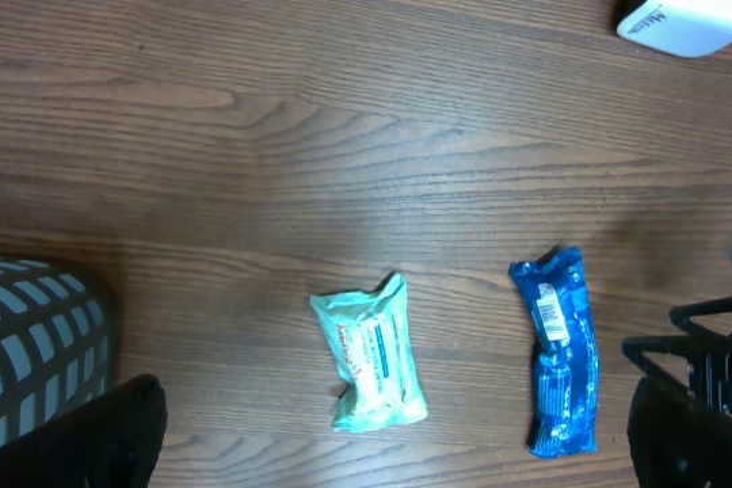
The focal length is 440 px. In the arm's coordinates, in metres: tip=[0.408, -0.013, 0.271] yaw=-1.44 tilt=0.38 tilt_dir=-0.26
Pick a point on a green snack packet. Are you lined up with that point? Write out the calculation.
Green snack packet: pixel (363, 317)
Where the gripper would land: (339, 250)
Offset right in the image ≈ 0.019 m
Offset up in the image ≈ -0.051 m
Image right, in the arm's axes = (cos(yaw), sin(yaw)) = (cos(-1.44), sin(-1.44)) = (0.130, -0.991)
Image up, in the arm's axes = (-sin(yaw), cos(yaw)) = (0.991, 0.130)
Move = offset right × image right + offset up × image up = 0.019 × (0.130, -0.991) + (-0.051) × (0.991, 0.130) = (-0.048, -0.025) m
Goal = tip + move = (0.408, -0.013) + (-0.048, -0.025) = (0.360, -0.038) m
Length of the move = √((-0.048)² + (-0.025)²) = 0.054 m
Lined up (within 0.02 m)? 0.054 ≥ 0.02, so no
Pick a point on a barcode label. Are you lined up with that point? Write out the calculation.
Barcode label: pixel (546, 304)
Where the gripper would land: (339, 250)
Offset right in the image ≈ 0.175 m
Offset up in the image ≈ -0.044 m
Image right, in the arm's axes = (cos(yaw), sin(yaw)) = (cos(-1.44), sin(-1.44)) = (0.130, -0.991)
Image up, in the arm's axes = (-sin(yaw), cos(yaw)) = (0.991, 0.130)
Move = offset right × image right + offset up × image up = 0.175 × (0.130, -0.991) + (-0.044) × (0.991, 0.130) = (-0.021, -0.179) m
Goal = tip + move = (0.408, -0.013) + (-0.021, -0.179) = (0.387, -0.192) m
Length of the move = √((-0.021)² + (-0.179)²) = 0.180 m
Lined up (within 0.02 m)? 0.180 ≥ 0.02, so no
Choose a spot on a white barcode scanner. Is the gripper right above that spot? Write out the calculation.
White barcode scanner: pixel (685, 27)
Where the gripper would land: (339, 250)
Offset right in the image ≈ 0.266 m
Offset up in the image ≈ 0.180 m
Image right, in the arm's axes = (cos(yaw), sin(yaw)) = (cos(-1.44), sin(-1.44)) = (0.130, -0.991)
Image up, in the arm's axes = (-sin(yaw), cos(yaw)) = (0.991, 0.130)
Move = offset right × image right + offset up × image up = 0.266 × (0.130, -0.991) + 0.180 × (0.991, 0.130) = (0.213, -0.240) m
Goal = tip + move = (0.408, -0.013) + (0.213, -0.240) = (0.621, -0.253) m
Length of the move = √(0.213² + (-0.240)²) = 0.321 m
Lined up (within 0.02 m)? 0.321 ≥ 0.02, so no
